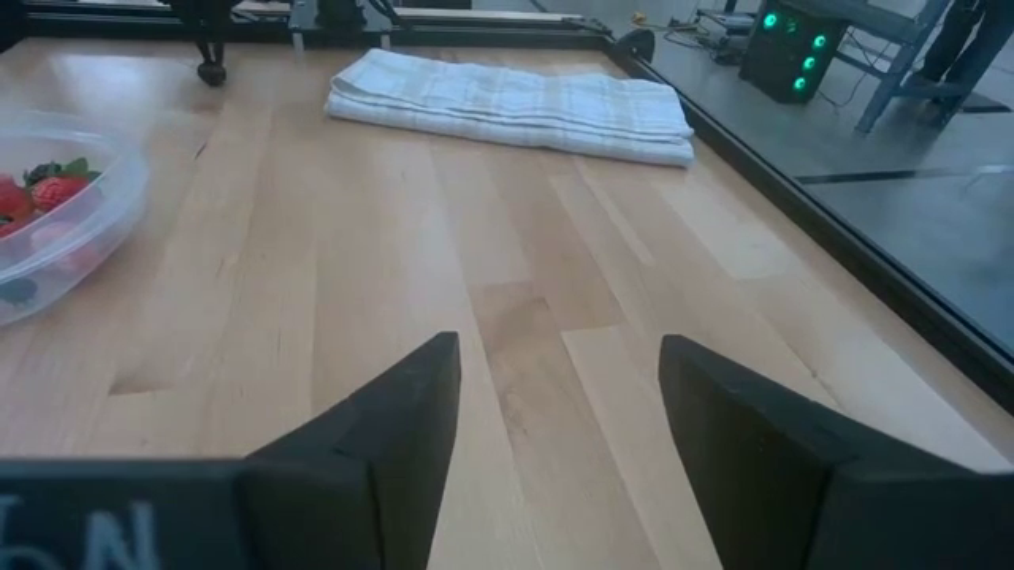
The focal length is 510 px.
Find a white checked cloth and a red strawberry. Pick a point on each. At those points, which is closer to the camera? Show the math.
White checked cloth: at (596, 116), depth ≈ 50.4 cm
Red strawberry: at (54, 190), depth ≈ 29.7 cm
Depths: 29.7 < 50.4
Closer: red strawberry
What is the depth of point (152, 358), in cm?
26.2
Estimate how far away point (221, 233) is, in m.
0.34
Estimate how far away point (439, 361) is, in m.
0.09
